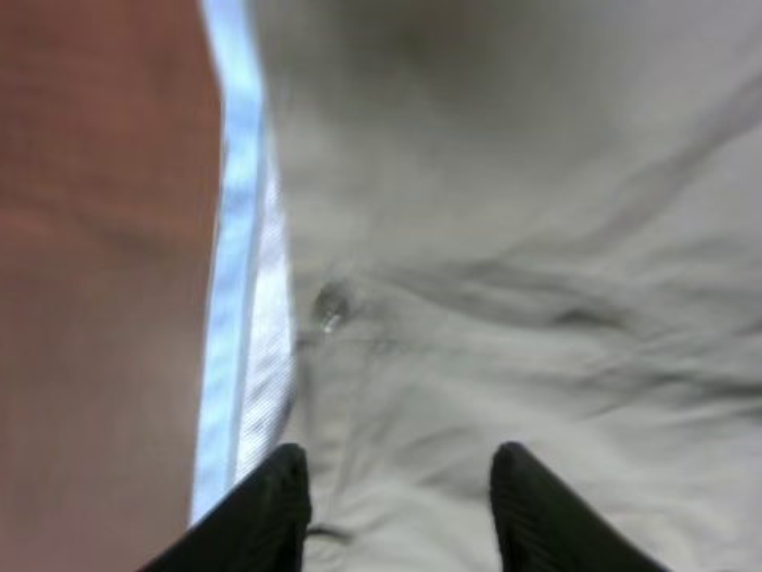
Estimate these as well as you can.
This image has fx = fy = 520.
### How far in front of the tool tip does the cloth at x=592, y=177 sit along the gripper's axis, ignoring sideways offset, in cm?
Something like 15.9 cm.

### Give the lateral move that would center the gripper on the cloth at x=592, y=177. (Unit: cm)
8.7 cm to the right, roughly.

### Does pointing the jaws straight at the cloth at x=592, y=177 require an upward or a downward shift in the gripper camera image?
In the picture, up.

